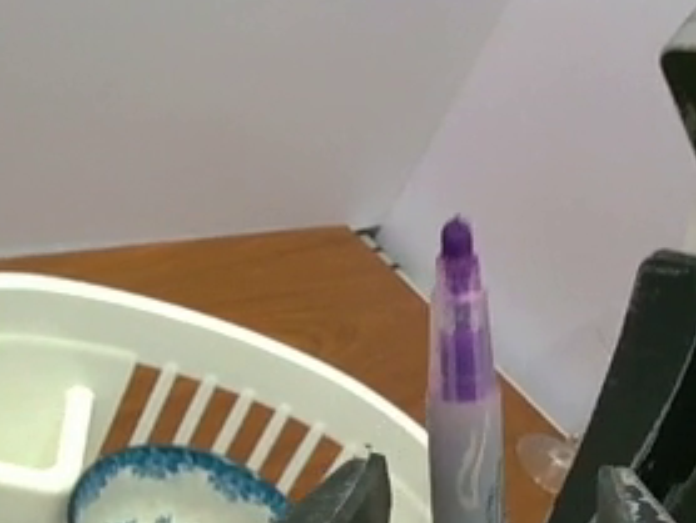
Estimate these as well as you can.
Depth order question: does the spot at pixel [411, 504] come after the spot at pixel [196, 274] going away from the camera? no
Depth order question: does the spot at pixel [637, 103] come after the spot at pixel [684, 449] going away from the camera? yes
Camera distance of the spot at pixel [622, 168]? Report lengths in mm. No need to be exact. Roughly 939 millimetres.
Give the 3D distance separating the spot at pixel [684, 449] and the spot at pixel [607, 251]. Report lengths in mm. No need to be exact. About 796 millimetres.
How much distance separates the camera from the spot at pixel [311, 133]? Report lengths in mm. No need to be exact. It's 952 millimetres away.
